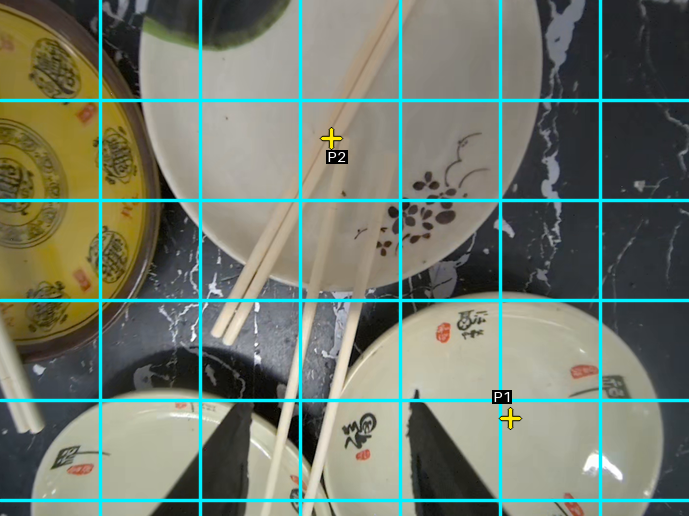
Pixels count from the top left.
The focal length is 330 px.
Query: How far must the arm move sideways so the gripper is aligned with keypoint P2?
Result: About 0.006 m to the left, I think.
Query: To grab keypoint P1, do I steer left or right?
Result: Right for keypoint P1.
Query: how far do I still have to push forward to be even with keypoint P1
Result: About 0.047 m.
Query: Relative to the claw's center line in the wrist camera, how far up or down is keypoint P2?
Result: Shift 0.059 m up to line up.
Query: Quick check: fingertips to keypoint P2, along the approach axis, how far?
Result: 0.081 m.
